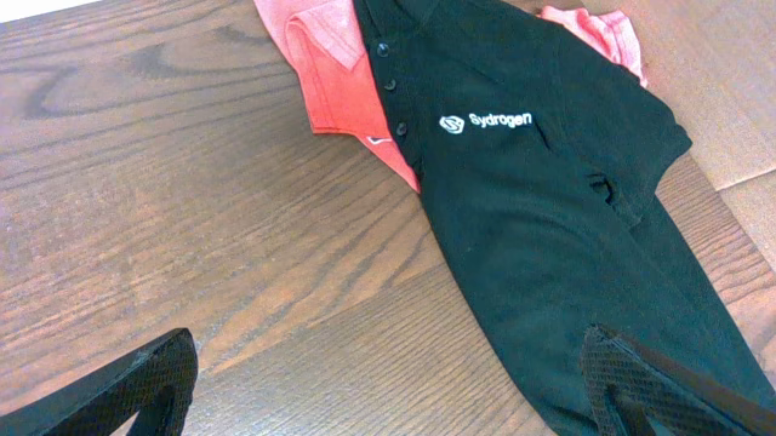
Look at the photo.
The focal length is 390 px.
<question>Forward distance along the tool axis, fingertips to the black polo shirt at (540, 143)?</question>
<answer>The black polo shirt is 280 mm ahead.</answer>
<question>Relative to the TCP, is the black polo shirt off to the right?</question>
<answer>Yes</answer>
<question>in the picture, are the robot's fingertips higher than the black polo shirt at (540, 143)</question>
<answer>No.</answer>
